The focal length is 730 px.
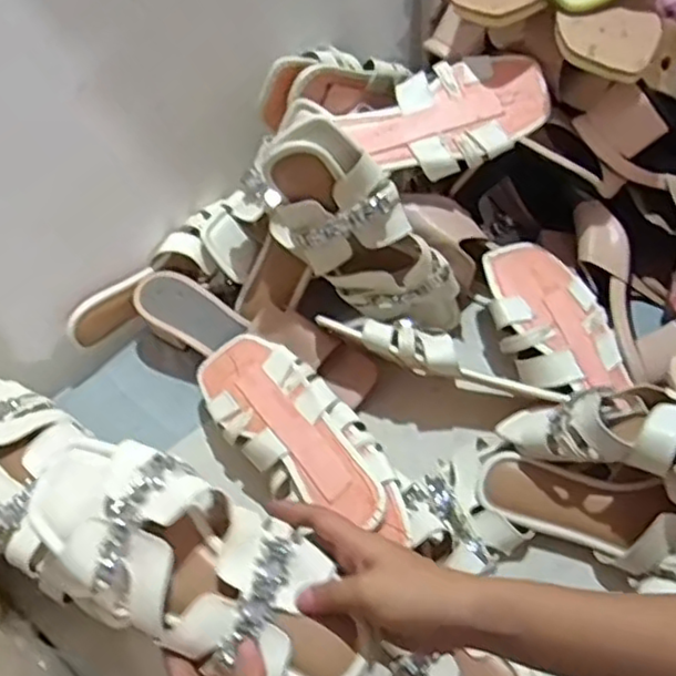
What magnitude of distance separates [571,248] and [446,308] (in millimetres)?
132

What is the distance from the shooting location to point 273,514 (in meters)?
0.476

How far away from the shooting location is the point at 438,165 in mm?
640

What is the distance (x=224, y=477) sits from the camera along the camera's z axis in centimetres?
66.5

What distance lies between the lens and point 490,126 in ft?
2.122

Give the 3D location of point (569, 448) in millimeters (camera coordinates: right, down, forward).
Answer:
(177, 84, 544)

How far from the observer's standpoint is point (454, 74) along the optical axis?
2.141ft

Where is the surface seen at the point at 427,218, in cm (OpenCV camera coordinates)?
(8.2, -10.8, 67.0)

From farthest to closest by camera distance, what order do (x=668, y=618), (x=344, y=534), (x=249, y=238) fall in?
1. (x=249, y=238)
2. (x=344, y=534)
3. (x=668, y=618)

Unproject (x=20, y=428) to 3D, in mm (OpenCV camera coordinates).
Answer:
(-254, 73, 597)

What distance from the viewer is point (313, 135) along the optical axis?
571 mm

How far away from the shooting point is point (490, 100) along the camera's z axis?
25.67 inches

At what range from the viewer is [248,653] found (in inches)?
15.79

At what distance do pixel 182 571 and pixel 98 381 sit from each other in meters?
0.317

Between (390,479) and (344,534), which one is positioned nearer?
(344,534)

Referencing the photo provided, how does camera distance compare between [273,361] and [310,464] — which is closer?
[310,464]

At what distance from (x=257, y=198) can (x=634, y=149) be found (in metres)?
0.337

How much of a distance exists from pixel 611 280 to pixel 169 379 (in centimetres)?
43.2

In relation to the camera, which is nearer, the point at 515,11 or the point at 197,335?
the point at 515,11

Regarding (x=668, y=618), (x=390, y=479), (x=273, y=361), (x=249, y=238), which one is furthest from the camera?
(x=249, y=238)

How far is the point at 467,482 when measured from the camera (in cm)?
60.9

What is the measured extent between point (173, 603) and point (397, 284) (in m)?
0.331

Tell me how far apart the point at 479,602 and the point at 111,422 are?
17.04 inches
